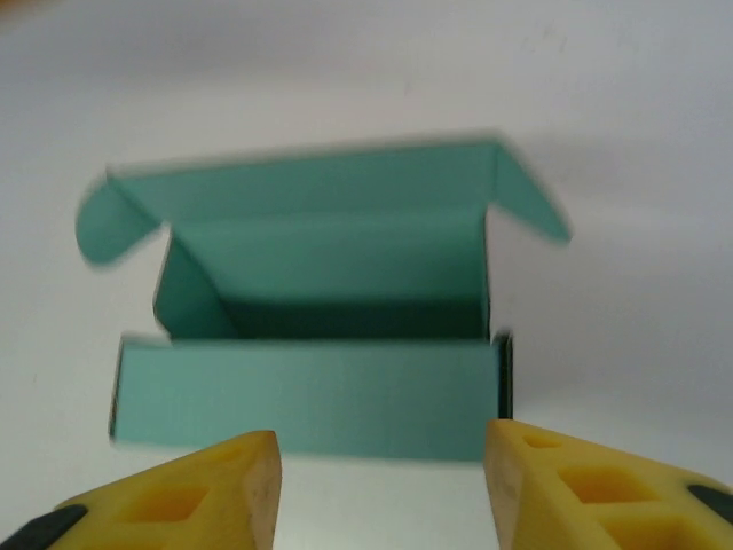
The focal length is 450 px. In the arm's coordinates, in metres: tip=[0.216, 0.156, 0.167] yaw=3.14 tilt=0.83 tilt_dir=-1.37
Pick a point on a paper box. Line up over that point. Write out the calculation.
Paper box: at (309, 389)
Where the gripper would land: (409, 442)
Gap right in the image ≈ -0.033 m
Gap up in the image ≈ 0.018 m
Image right, in the arm's axes = (cos(yaw), sin(yaw)) = (cos(3.14), sin(3.14)) = (-1.000, 0.002)
Image up, in the arm's axes = (-sin(yaw), cos(yaw)) = (-0.002, -1.000)
Move = gap right × image right + gap up × image up = -0.033 × (-1.000, 0.002) + 0.018 × (-0.002, -1.000) = (0.033, -0.018) m
Target = tip + move = (0.216, 0.156) + (0.033, -0.018) = (0.249, 0.138) m
Length of the move = √(0.033² + (-0.018)²) = 0.038 m
Lined up already (within 0.02 m)? 0.038 ≥ 0.02, so no
